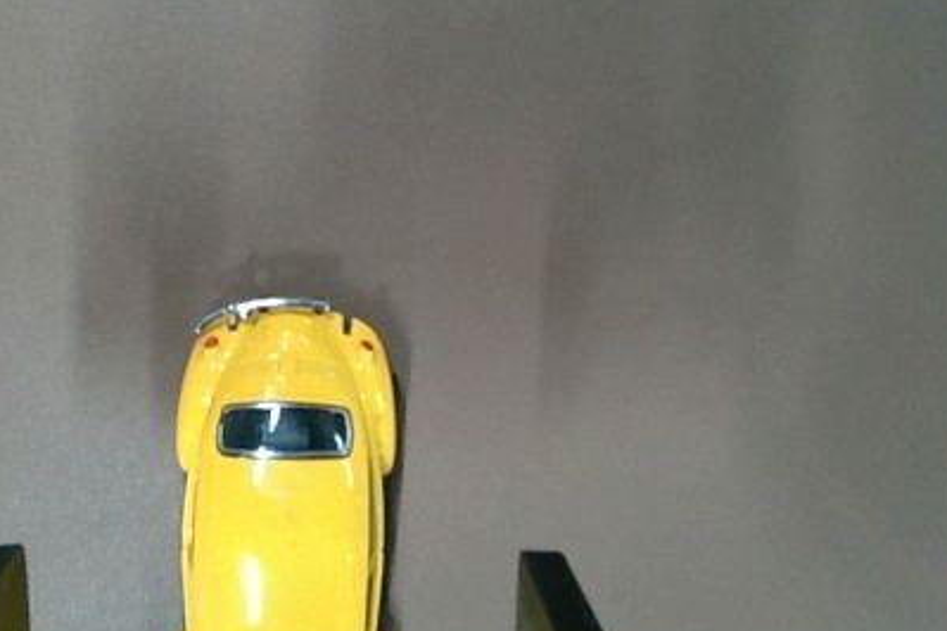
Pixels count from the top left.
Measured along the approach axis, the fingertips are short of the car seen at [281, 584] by 2.0 cm.
